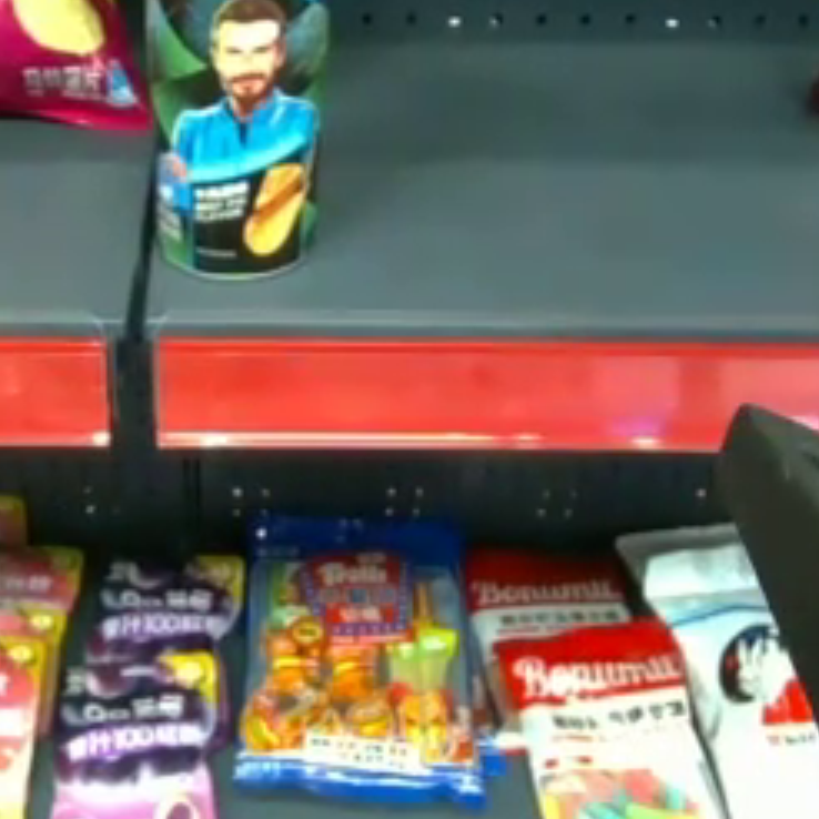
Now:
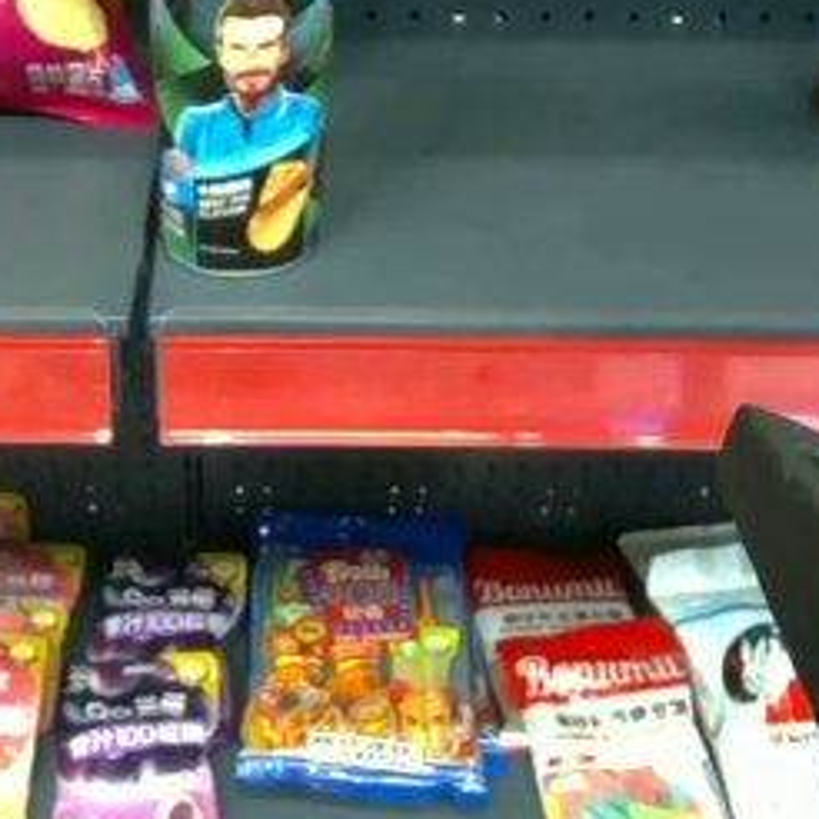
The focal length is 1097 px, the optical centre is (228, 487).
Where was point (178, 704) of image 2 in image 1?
[175, 705]
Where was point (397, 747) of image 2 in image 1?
[396, 748]
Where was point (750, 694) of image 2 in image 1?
[747, 694]
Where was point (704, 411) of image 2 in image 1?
[702, 412]
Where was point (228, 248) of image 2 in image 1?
[224, 250]
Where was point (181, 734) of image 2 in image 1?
[179, 735]
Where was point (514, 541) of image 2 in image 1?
[511, 542]
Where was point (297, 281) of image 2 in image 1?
[294, 284]
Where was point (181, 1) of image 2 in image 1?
[176, 6]
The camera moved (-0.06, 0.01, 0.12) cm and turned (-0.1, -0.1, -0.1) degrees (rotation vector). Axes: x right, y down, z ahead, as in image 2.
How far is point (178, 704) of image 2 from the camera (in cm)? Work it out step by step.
In image 1: (175, 705)
Lens distortion: small
Corrected for the turn = (175, 705) rotated by (0.1, 0.1, 0.1) degrees = (177, 703)
Disparity in x = 177 − 178 = -1 px, too small to triangulate
Estimated depth ≈ 74.8 cm
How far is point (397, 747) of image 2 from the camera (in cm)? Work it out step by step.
In image 1: (396, 748)
Lens distortion: small
Corrected for the turn = (396, 748) rotated by (0.1, 0.1, 0.1) degrees = (397, 746)
Disparity in y = 746 − 747 = -1 px, too small to triangulate
Estimated depth ≈ 71.1 cm
